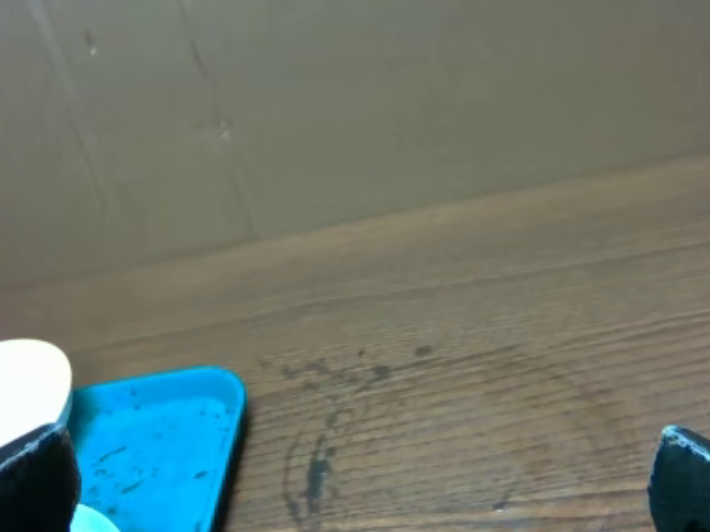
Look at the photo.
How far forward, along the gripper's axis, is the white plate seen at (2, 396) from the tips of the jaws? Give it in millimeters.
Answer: 280 millimetres forward.
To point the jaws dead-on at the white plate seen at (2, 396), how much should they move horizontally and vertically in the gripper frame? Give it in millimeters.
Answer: It's 269 millimetres left and 220 millimetres down.
